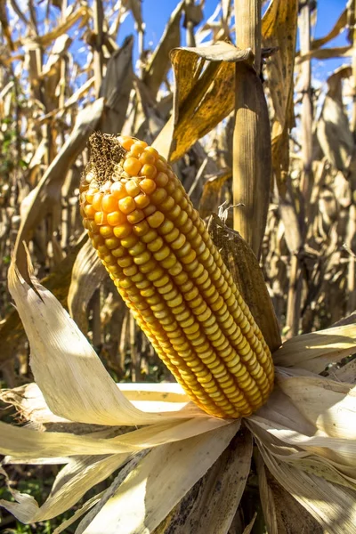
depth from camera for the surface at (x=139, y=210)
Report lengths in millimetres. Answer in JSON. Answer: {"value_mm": 357}
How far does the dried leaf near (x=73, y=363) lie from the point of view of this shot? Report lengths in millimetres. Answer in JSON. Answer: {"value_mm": 386}
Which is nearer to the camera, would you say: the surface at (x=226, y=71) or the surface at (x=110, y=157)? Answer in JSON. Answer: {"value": "surface at (x=110, y=157)"}
